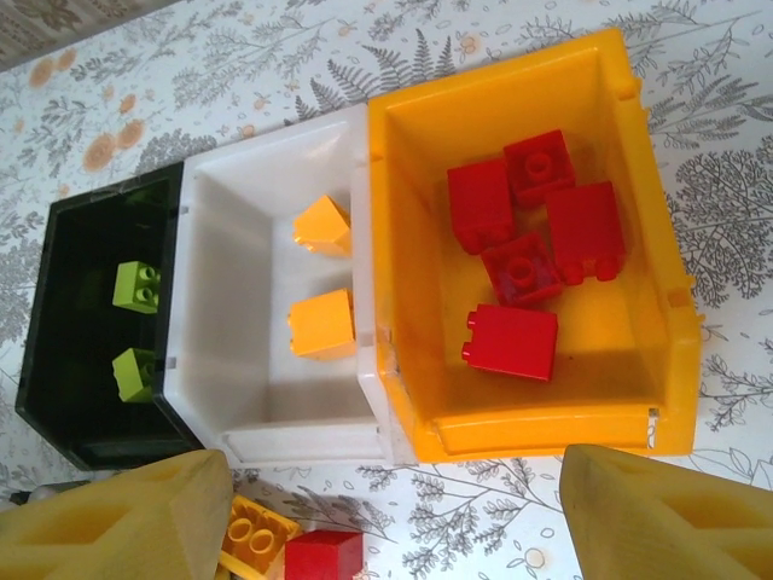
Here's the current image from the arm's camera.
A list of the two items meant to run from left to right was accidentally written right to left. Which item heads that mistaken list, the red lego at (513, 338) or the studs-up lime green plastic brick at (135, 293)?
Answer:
the red lego
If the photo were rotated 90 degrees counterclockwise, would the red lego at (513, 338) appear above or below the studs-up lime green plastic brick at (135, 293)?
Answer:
above
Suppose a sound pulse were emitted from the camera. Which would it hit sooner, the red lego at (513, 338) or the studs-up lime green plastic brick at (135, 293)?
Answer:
the red lego
